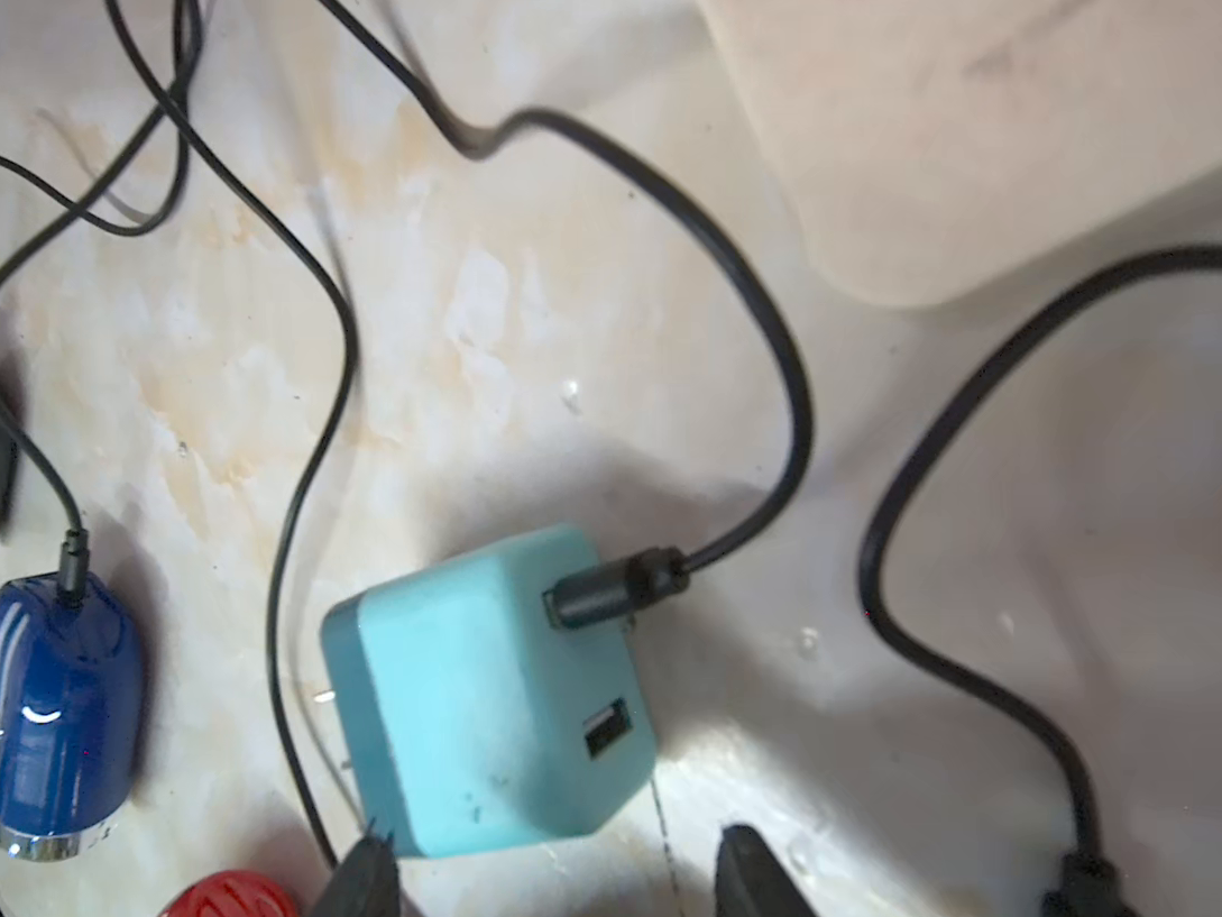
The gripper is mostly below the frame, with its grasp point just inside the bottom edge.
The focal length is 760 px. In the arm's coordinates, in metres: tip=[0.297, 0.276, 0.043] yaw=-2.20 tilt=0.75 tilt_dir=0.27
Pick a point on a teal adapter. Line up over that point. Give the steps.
Teal adapter: pixel (496, 718)
Going straight down, the gripper lands at: (629, 823)
Offset right in the image ≈ -0.016 m
Offset up in the image ≈ 0.013 m
Image right, in the arm's axes = (cos(yaw), sin(yaw)) = (cos(-2.20), sin(-2.20)) = (-0.589, -0.808)
Image up, in the arm's axes = (-sin(yaw), cos(yaw)) = (0.808, -0.589)
Move = offset right × image right + offset up × image up = -0.016 × (-0.589, -0.808) + 0.013 × (0.808, -0.589) = (0.020, 0.005) m
New position = tip + move = (0.297, 0.276) + (0.020, 0.005) = (0.317, 0.281) m
Distance to move = √(0.020² + 0.005²) = 0.021 m
Lined up before the move (within 0.02 m)? 0.021 ≥ 0.02, so no
